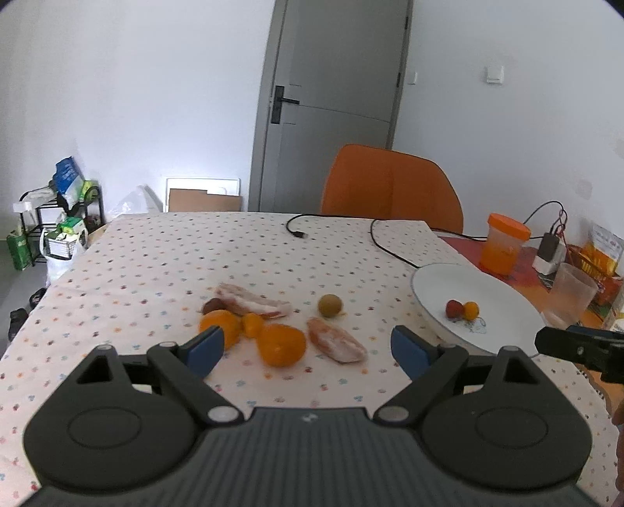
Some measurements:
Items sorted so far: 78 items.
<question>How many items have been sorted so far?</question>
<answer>78 items</answer>
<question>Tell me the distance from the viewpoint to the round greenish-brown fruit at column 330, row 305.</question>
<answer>About 31.7 cm.</answer>
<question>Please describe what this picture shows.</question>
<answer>A black robotic gripper faces a table with a spotted cover that holds assorted round fruits, other food items, a plate and a cable, with a chair and a grey door behind it.</answer>
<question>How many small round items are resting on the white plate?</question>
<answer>Two</answer>
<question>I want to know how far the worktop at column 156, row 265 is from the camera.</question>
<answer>About 36.2 cm.</answer>
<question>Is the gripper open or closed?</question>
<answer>Open</answer>
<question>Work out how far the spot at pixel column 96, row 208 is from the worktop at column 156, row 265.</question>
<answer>About 164.1 cm.</answer>
